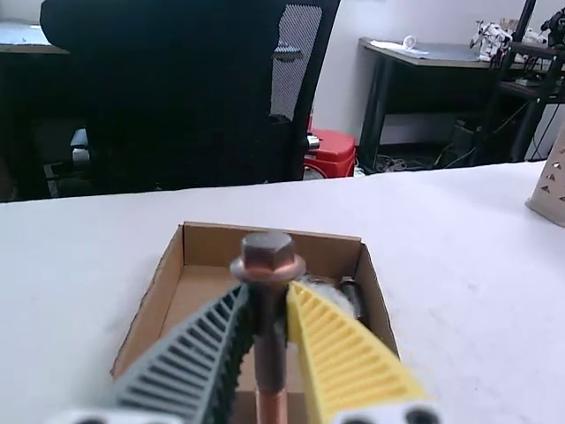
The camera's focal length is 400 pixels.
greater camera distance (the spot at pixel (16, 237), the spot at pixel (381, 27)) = the spot at pixel (381, 27)
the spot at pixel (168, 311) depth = 29 cm
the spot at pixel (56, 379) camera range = 25 cm
